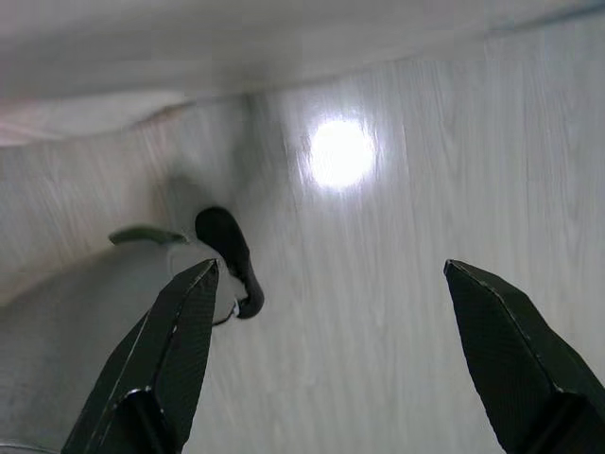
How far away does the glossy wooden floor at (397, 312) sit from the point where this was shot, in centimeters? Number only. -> 64.7
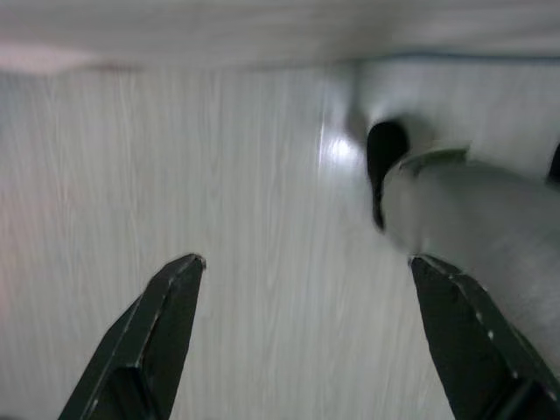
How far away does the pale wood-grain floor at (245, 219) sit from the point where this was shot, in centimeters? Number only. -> 69.9
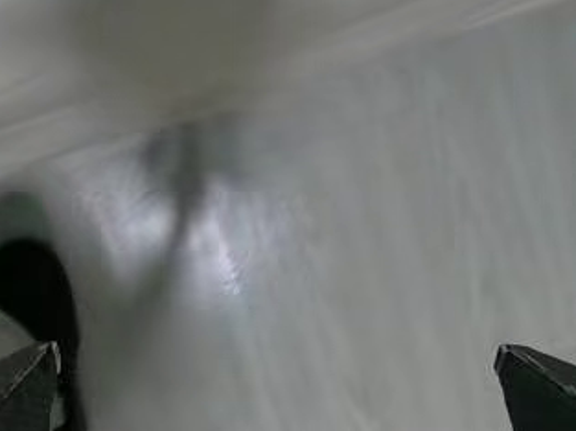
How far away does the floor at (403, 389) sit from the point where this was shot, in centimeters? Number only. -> 64.7
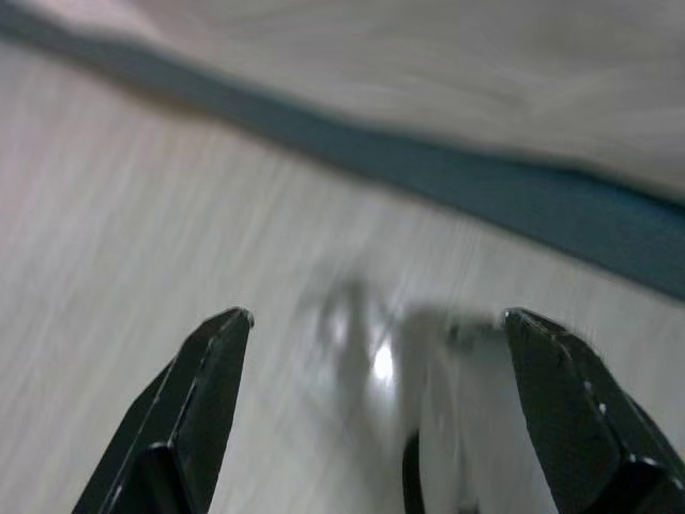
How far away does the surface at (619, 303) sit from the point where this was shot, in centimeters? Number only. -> 47.4
